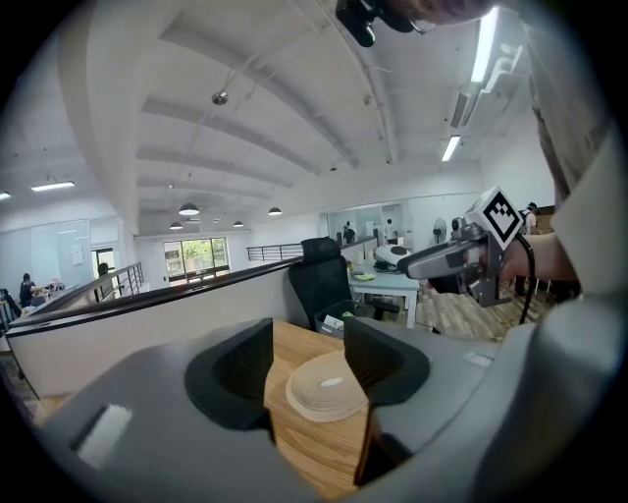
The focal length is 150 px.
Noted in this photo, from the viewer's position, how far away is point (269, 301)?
32.33 inches

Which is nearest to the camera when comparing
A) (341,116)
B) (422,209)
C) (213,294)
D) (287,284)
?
(213,294)

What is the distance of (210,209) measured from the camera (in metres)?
5.55

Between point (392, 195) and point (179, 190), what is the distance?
7405mm

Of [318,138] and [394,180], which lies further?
[394,180]

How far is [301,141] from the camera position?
354.4 centimetres

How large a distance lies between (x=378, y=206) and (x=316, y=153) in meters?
2.74

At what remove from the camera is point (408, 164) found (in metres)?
3.95

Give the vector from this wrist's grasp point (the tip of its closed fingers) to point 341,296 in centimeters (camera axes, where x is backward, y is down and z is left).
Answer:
(-97.4, 30.6, -22.9)

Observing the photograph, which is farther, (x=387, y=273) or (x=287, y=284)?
(x=387, y=273)

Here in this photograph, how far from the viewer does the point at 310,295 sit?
0.95 meters

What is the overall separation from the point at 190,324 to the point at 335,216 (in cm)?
561.1

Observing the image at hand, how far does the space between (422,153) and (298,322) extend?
5.68 meters

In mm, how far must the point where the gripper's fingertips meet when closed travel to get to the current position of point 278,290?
830

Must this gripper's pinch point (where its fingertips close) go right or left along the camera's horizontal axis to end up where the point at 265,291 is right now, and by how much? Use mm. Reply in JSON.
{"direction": "left", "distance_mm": 266}

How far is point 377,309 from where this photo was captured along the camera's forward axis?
1011 millimetres

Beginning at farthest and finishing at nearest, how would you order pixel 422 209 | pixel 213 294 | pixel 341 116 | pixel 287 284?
pixel 422 209 → pixel 341 116 → pixel 287 284 → pixel 213 294

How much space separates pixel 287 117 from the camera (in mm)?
2541

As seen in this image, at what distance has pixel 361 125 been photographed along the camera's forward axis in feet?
9.07

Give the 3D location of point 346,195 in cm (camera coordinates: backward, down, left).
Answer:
(-526.9, -198.9, -134.6)

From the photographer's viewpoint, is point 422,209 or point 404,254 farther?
point 422,209

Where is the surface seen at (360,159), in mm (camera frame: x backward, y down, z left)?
(-4487, -3075, -1708)

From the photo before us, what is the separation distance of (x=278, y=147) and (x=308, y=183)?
7.928 ft

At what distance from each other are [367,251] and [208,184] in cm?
566.7

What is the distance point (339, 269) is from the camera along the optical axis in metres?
1.15

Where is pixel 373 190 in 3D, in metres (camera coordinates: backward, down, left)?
(-4.749, -2.068, -2.186)

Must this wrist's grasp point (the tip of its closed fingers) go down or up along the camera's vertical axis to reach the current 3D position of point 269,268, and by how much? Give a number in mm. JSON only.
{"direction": "down", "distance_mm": 66}
